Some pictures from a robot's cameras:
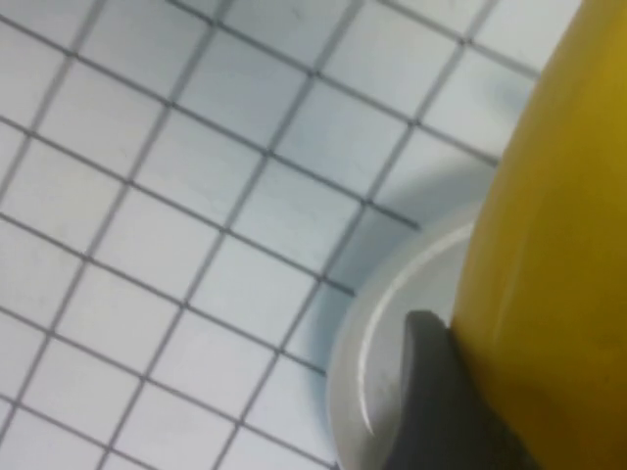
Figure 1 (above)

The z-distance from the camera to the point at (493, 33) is 246 mm.
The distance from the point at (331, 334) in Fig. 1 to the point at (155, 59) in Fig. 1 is 142 mm.
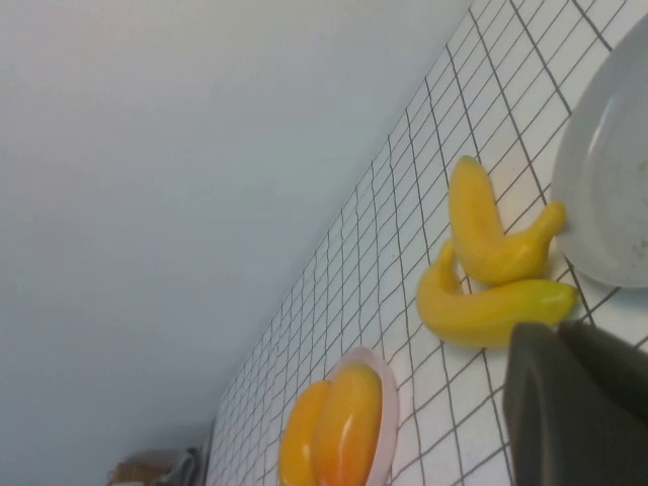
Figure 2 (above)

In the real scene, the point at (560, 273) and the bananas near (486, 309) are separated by 54 mm, point to point.
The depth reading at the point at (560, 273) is 414 mm.
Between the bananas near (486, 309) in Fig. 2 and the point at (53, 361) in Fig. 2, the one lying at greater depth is the point at (53, 361) in Fig. 2.
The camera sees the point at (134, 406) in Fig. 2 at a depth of 1197 mm.
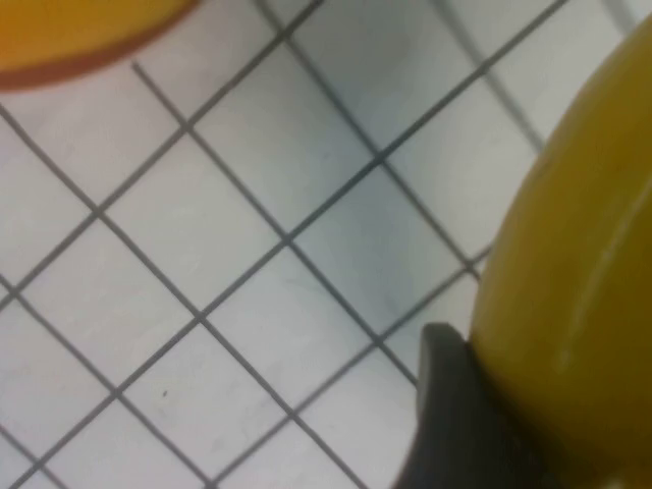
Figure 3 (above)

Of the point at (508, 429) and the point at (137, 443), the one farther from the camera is the point at (137, 443).
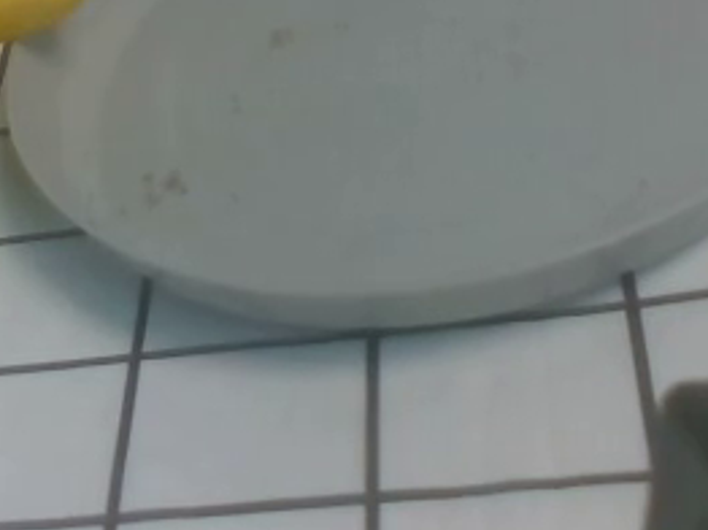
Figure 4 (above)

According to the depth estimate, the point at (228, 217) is 355 mm from the camera.
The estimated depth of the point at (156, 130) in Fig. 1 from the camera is 260 mm.
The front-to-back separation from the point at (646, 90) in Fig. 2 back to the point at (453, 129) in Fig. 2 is 265 mm.
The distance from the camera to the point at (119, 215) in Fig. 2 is 898 mm.
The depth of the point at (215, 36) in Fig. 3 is 200 mm.
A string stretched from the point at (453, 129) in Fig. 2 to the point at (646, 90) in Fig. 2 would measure 274 mm.
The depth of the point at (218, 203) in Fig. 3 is 213 mm.
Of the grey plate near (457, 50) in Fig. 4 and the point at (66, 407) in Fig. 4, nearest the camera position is the point at (66, 407) in Fig. 4.
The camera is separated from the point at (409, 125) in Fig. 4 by 363 mm.
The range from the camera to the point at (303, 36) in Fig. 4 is 394 mm.
